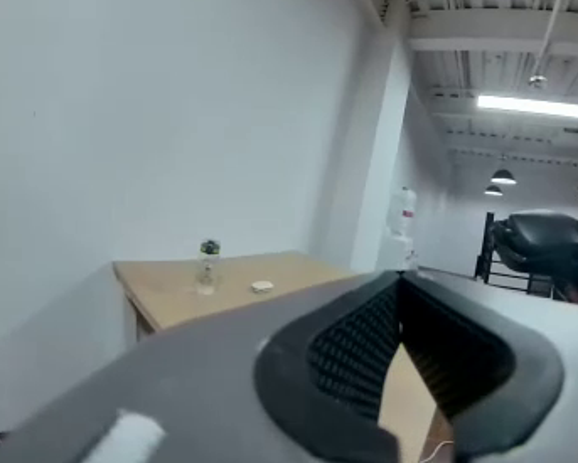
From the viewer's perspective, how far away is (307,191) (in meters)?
1.491

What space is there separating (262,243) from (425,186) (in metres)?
3.097

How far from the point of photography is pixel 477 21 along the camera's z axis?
40.52 inches

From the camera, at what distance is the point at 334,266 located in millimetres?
1371

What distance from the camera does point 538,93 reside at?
1.556 meters

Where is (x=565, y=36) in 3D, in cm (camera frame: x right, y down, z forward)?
(169.8, -117.3, 63.6)

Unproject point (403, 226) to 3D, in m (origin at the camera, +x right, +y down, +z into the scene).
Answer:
(0.936, -0.008, 2.018)

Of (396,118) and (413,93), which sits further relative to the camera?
(413,93)

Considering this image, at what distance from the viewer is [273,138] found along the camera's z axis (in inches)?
46.68

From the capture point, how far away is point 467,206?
3599 millimetres

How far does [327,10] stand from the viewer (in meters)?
1.075

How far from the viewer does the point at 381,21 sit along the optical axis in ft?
4.286

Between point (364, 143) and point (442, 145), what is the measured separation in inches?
114.90

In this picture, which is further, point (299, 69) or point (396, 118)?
point (396, 118)

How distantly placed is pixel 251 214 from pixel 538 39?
2.093m

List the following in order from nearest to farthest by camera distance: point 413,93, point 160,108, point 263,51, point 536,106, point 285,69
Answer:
point 160,108 < point 263,51 < point 285,69 < point 536,106 < point 413,93

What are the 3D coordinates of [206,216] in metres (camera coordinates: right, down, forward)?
(-0.327, -0.051, 1.075)

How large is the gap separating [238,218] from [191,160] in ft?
1.120

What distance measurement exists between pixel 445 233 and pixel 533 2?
375.2cm

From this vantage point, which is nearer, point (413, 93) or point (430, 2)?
point (430, 2)

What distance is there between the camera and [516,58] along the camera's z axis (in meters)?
1.285

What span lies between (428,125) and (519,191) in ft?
6.797

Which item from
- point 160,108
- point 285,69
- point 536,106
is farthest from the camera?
point 536,106
